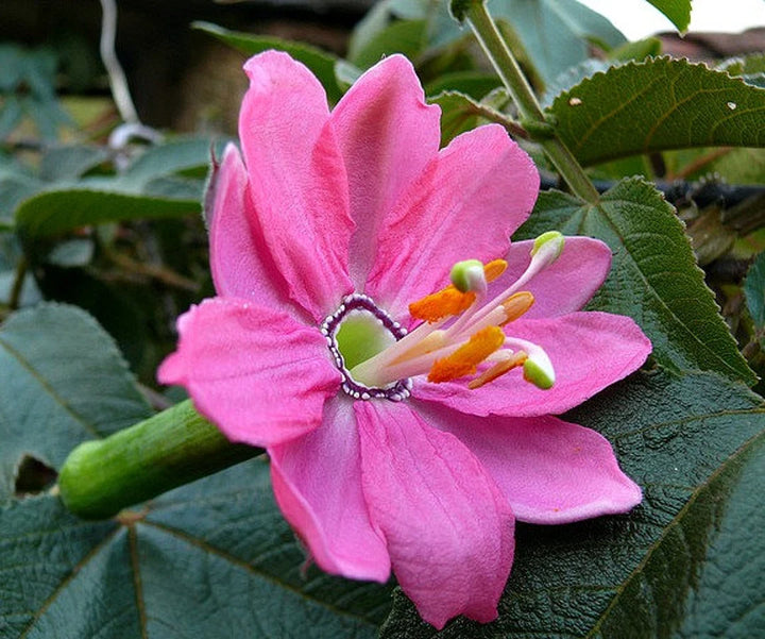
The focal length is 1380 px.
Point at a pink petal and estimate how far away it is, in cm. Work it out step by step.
Position in the image: (296, 179)
Endpoints: (271, 51), (324, 315)
Apparent size = √((324 - 271)² + (315 - 51)²) = 269 px
Real size ≈ 4.3 cm
Depth = focal length × real size / apparent size = 1380 × 4.3 / 269 = 22.1 cm
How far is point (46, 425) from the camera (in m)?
0.295
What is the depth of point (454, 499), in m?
0.211
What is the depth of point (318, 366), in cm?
22.1
